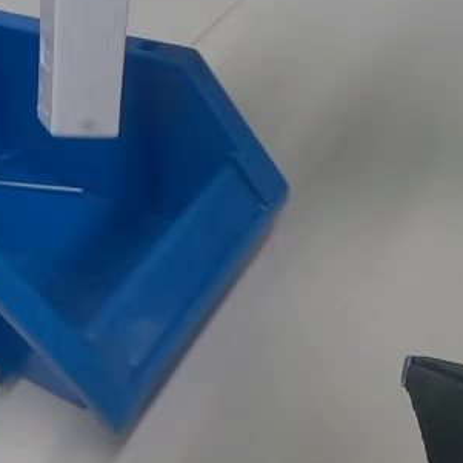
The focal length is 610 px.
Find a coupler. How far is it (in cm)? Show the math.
Location: (82, 46)
Edge pixels: (40, 44), (125, 46)
Size in the image = √((125 - 40)² + (46 - 44)²) = 85 px
Physical size ≈ 2.6 cm
Depth = focal length · physical size / size in the image = 610 · 2.6 / 85 = 18.7 cm
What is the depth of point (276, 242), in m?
0.265
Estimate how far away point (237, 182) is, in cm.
22.7
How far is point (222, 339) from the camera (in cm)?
23.7
